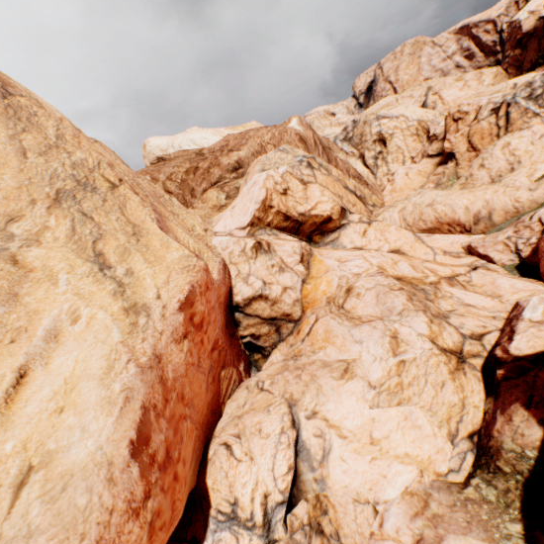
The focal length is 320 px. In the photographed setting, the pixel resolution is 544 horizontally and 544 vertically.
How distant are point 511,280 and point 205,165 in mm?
18168

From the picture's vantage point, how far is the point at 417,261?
12865mm

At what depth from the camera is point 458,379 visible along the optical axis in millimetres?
8638

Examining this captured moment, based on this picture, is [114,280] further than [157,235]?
No

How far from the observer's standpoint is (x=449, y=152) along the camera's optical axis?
32340 millimetres

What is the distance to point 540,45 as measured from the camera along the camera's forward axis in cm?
5761

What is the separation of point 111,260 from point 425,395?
8.79 meters

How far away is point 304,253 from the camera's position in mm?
13743

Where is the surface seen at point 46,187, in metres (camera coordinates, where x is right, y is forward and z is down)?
(-6.44, 9.06, -2.43)

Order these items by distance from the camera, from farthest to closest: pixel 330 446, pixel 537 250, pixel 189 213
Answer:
pixel 189 213 → pixel 537 250 → pixel 330 446

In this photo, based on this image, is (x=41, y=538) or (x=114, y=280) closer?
(x=41, y=538)

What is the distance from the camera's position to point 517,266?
11.8 metres

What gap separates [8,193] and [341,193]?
14.3 metres

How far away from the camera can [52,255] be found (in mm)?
7415

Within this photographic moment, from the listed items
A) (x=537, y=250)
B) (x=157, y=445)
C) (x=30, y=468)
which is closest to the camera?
(x=30, y=468)

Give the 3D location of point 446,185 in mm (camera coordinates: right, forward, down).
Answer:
(17526, 31715, -8718)

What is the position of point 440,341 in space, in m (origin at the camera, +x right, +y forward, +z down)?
(4.88, 9.17, 2.01)

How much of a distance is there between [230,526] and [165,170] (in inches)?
786

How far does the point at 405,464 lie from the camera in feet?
26.0

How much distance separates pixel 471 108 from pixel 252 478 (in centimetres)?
3850

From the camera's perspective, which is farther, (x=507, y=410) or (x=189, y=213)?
(x=189, y=213)

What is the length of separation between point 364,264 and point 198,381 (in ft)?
24.4

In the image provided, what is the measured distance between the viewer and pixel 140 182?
12.7 meters
